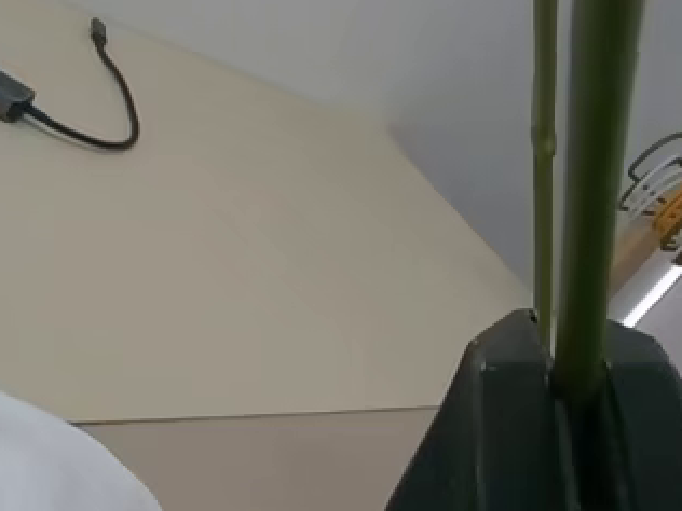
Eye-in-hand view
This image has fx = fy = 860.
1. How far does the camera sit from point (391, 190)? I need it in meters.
0.797 m
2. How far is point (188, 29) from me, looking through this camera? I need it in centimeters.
68.2 cm
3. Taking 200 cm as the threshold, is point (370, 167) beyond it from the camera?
no
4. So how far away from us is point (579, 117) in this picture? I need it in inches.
2.4 in
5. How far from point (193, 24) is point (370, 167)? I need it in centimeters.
21.2 cm
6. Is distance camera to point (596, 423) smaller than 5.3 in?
yes
